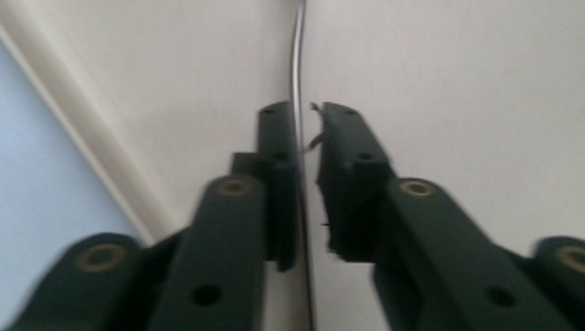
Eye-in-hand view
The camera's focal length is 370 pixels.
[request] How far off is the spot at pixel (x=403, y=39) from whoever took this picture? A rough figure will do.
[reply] 14 cm
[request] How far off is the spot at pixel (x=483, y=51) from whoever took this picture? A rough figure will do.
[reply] 15 cm
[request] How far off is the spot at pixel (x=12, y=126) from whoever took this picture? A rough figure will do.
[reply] 11 cm
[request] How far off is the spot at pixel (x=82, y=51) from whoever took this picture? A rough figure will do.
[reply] 12 cm
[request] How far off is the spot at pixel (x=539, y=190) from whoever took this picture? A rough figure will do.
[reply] 15 cm
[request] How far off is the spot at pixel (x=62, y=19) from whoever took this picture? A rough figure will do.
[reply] 12 cm
